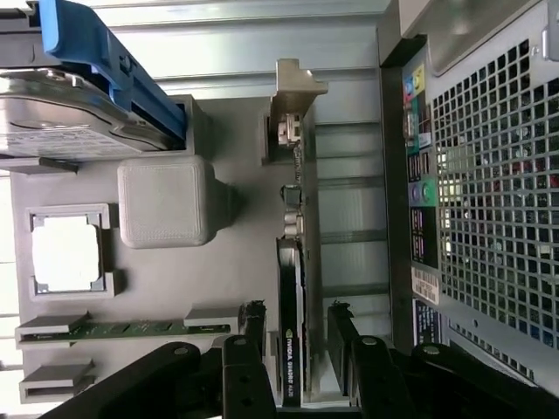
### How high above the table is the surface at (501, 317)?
About 0.102 m

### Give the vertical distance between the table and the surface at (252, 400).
About 0.172 m

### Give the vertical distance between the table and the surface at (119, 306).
About 0.000 m

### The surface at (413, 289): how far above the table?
About 0.015 m

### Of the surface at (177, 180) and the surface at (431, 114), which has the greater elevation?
The surface at (177, 180)

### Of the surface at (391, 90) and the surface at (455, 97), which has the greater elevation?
The surface at (455, 97)

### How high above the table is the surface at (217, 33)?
About 0.000 m

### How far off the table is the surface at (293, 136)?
About 0.080 m

